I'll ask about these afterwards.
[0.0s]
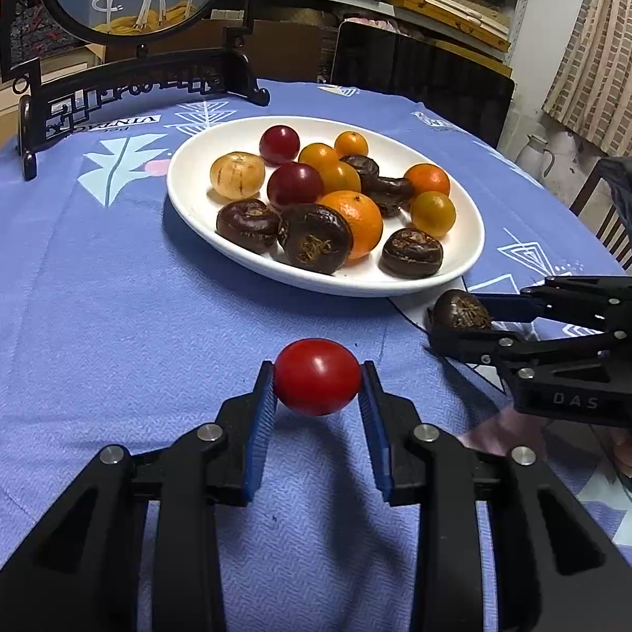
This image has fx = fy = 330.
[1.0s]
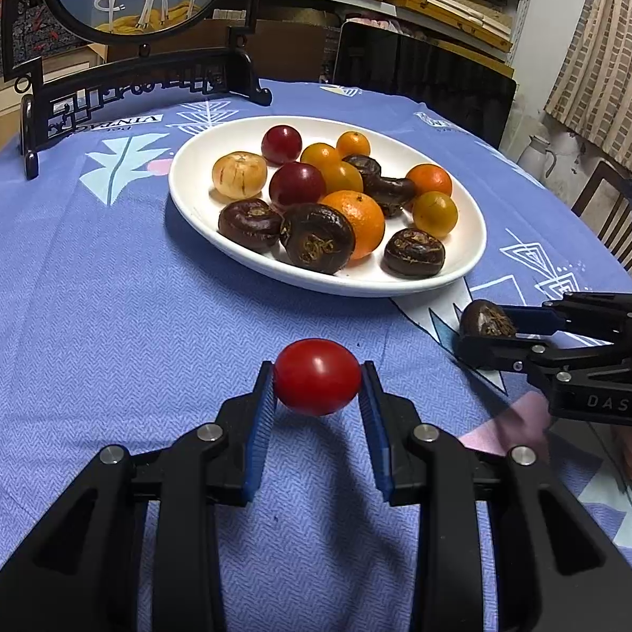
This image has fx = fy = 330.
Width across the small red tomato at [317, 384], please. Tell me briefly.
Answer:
About 1.2 inches across.
